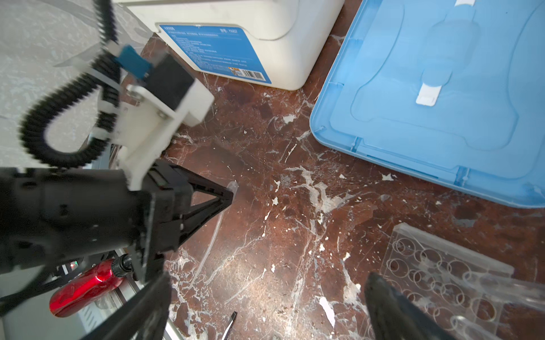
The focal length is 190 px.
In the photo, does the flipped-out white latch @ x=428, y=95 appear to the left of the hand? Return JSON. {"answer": false}
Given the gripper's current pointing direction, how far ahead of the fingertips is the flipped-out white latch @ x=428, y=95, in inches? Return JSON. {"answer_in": 7}
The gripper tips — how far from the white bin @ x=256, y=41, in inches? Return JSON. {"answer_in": 10}
